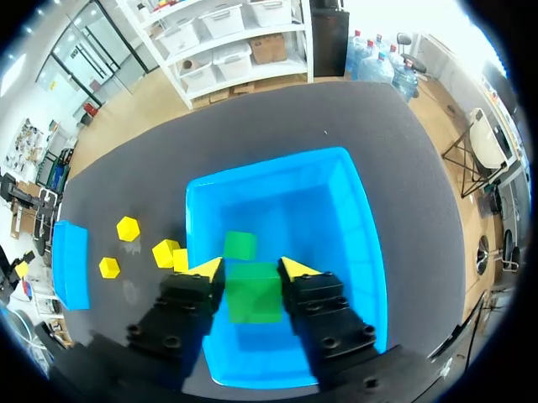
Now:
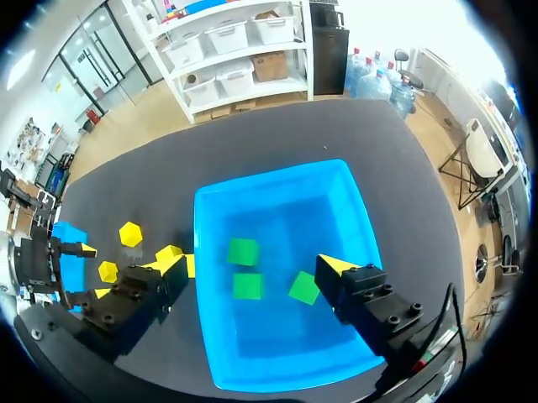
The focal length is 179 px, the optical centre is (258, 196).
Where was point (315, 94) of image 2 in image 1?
[315, 76]
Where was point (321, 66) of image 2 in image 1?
[321, 48]
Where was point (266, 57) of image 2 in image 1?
[263, 39]
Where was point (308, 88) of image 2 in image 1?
[308, 70]
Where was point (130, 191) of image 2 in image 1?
[127, 185]
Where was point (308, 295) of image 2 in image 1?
hidden
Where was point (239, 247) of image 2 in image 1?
[236, 241]
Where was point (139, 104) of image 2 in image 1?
[135, 93]
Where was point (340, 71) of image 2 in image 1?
[340, 54]
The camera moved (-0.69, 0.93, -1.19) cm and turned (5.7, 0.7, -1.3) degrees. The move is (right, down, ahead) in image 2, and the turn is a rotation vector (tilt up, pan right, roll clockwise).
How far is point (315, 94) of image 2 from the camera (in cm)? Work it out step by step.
Same point in image 1: (315, 76)
Lens distortion: too large to triangulate
Depth by eye ≈ 136.1 cm
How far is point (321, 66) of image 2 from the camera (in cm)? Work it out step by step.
Same point in image 1: (321, 48)
Lens distortion: too large to triangulate
Depth by eye ≈ 110.9 cm
